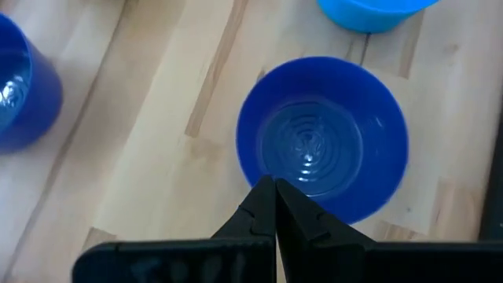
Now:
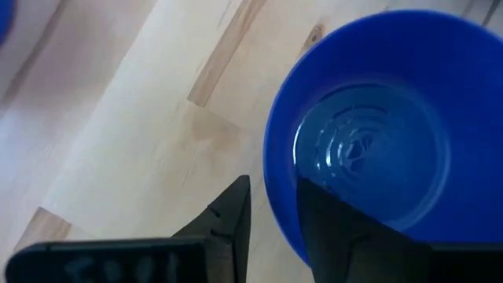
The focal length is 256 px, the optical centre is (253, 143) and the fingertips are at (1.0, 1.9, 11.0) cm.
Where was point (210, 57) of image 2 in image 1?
[196, 103]
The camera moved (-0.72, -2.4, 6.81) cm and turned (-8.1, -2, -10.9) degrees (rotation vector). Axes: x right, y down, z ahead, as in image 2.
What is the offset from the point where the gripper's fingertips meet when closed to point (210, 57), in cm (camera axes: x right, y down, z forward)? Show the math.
Match in image 1: (196, 103)
Lens distortion: small
Without the rotation = (196, 103) rotated by (8.1, 2, 10.9) degrees = (216, 56)
Parallax in x = 216 - 210 = 6 px, too small to triangulate
Depth: about 14.9 cm
Right of the camera = (x - centre x) * depth / focal length = (210 - 253) * 14.9 / 256 = -2.5 cm
Down from the camera = (y - centre y) * depth / focal length = (57 - 143) * 14.9 / 256 = -5.0 cm
Offset = (right, down, depth) - fingertips = (-2.5, -5.0, 14.9) - (1.0, 1.9, 11.0) = (-3.5, -6.9, 3.9) cm
Would the fingertips close on that exact spot? no
